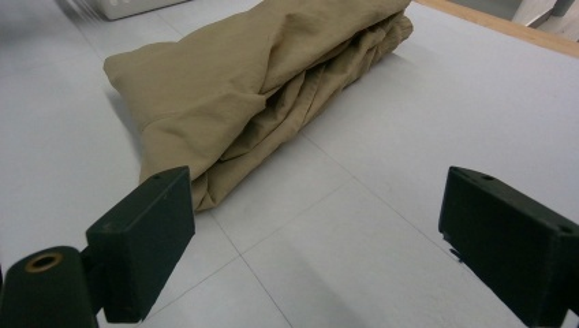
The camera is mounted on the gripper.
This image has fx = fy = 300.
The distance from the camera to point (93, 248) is 2.5 inches.
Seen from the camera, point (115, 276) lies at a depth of 2.6 inches.
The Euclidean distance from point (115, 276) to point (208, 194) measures 4.5 inches.
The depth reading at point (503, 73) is 11.6 inches.
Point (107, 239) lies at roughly 2.5 inches from the camera.
